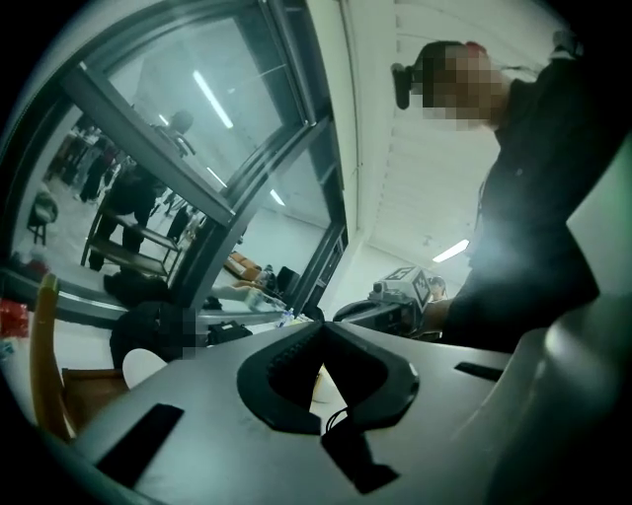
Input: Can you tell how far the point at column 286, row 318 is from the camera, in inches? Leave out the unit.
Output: 57.3
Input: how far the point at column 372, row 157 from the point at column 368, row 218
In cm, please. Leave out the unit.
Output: 147.3
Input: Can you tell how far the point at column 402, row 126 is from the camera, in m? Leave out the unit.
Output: 1.292
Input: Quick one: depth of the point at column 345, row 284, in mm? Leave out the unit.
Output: 3539
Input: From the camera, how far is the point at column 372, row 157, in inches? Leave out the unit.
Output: 62.3
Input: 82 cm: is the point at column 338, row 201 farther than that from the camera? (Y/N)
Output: Y
